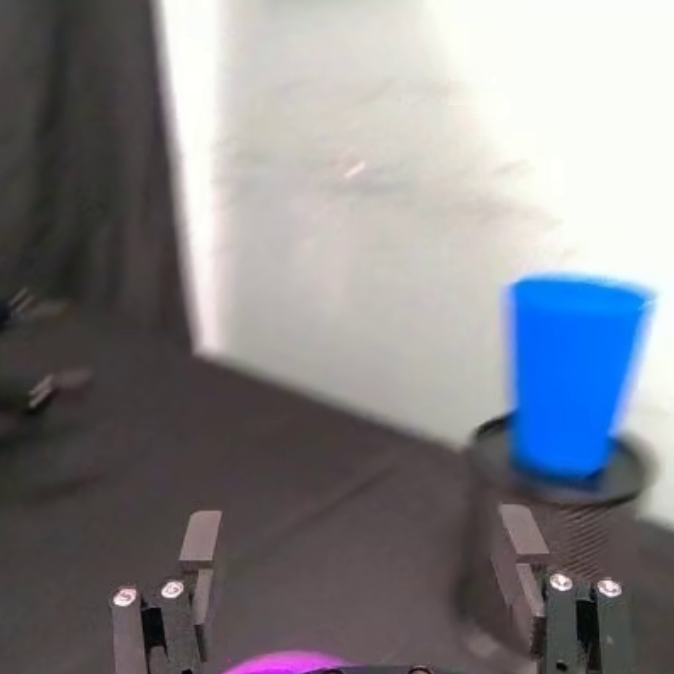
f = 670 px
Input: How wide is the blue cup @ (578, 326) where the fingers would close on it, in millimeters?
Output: Approximately 48 millimeters.
